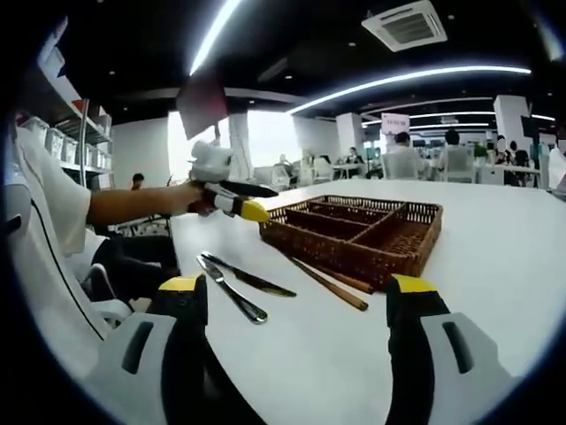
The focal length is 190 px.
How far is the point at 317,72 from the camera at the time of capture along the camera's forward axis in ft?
11.155

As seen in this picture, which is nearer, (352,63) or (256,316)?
(256,316)

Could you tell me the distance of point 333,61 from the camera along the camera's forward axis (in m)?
2.889

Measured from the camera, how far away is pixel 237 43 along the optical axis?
2.143 metres

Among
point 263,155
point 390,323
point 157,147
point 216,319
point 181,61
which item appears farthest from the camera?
point 263,155

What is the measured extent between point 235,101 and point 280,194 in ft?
14.949

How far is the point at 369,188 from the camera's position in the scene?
2.970 feet

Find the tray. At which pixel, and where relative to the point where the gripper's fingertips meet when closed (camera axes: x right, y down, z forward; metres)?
(388,257), offset (0.095, 0.012, 0.053)

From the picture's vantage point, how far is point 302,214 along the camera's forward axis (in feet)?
1.377

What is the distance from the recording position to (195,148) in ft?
0.976

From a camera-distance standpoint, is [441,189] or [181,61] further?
[181,61]

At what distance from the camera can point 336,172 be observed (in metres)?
4.041

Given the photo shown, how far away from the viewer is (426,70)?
2181mm

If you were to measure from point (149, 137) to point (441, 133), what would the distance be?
7565 millimetres

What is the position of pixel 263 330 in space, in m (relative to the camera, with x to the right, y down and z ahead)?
(-0.031, 0.136, 0.152)

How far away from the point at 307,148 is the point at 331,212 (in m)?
5.473

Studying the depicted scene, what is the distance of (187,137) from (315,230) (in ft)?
3.860

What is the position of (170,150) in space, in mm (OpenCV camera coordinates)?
(-2935, -1108, 3666)
